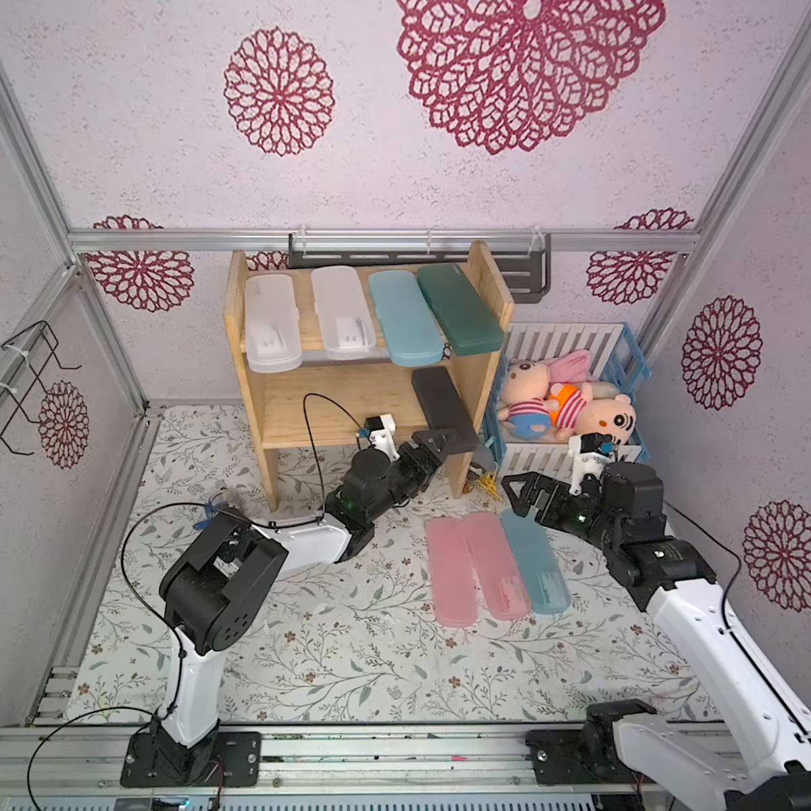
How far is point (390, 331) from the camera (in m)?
0.71
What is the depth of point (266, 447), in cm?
88.6
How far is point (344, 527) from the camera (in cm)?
70.6
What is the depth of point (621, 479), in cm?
59.5
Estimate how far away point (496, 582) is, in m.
0.93
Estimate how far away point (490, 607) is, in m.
0.91
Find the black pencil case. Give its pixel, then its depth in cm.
(451, 428), 83.7 cm
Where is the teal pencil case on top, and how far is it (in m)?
(413, 338), 0.703 m
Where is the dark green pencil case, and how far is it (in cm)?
(469, 327), 71.3 cm
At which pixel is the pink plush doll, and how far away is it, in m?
(529, 405), 1.054 m
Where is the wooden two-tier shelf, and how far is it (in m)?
(483, 268), 0.773 m
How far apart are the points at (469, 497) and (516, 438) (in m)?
0.17
